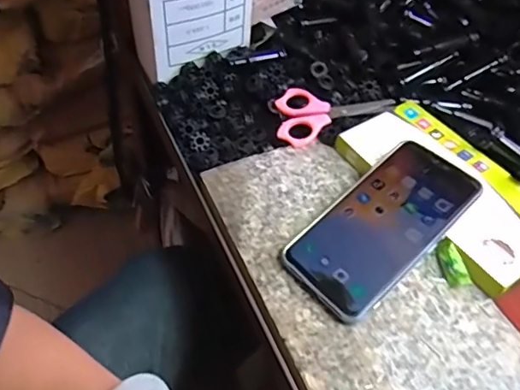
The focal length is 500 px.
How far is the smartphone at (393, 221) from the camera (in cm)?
38.5
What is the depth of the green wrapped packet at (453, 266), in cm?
37.5
